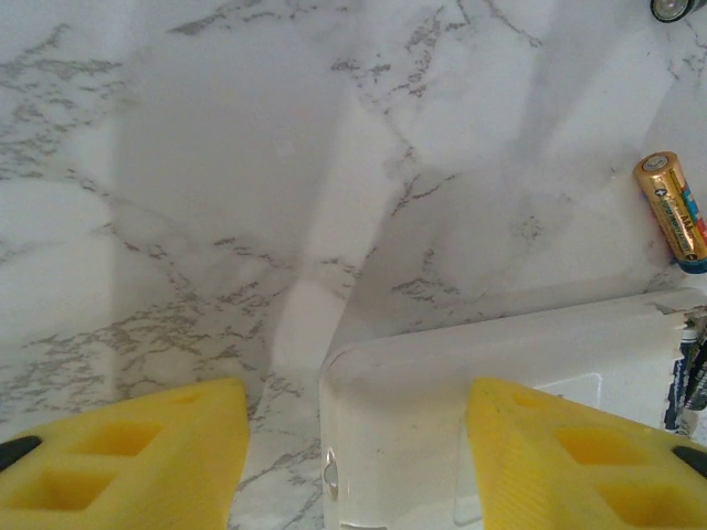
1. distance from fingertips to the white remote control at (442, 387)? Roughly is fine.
2 cm.
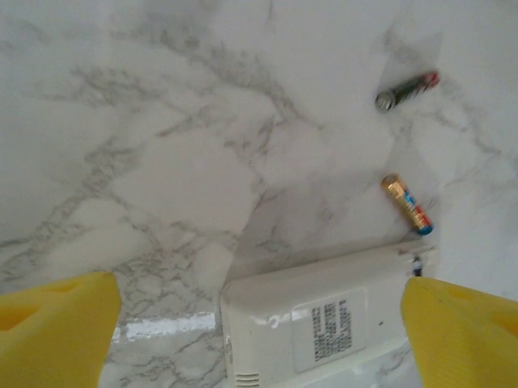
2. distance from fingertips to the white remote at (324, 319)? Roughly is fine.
6 cm.
